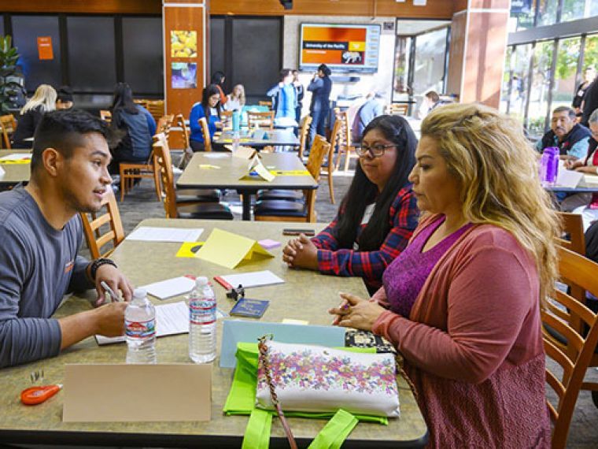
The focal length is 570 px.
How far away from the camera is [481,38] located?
10.8 meters

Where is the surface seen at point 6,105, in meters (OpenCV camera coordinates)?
(-4.01, -1.62, 7.58)

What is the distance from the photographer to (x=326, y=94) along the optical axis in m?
9.84

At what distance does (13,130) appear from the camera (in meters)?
6.71

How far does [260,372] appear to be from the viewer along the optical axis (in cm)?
119

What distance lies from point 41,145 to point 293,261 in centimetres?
92

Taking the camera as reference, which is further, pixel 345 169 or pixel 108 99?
pixel 108 99

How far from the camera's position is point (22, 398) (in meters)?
1.13

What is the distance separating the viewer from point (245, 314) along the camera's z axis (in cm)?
161

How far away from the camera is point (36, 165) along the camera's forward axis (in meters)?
1.51

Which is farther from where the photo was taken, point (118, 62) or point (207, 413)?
point (118, 62)

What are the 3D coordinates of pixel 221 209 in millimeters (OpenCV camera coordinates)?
(-565, -106, 4113)

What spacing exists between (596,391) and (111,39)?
1062cm

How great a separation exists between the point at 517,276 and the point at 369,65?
34.9 ft

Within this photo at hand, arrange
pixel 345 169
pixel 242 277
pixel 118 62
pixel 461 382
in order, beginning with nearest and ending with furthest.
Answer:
pixel 461 382, pixel 242 277, pixel 345 169, pixel 118 62

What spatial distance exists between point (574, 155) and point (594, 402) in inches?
115

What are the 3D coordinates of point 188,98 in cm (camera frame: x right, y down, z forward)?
(-197, -225, 1005)

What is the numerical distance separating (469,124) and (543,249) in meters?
0.34

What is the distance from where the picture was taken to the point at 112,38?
35.6ft

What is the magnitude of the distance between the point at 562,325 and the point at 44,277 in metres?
1.49

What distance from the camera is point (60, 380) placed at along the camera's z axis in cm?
122

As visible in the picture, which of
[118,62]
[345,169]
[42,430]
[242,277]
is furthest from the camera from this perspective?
[118,62]
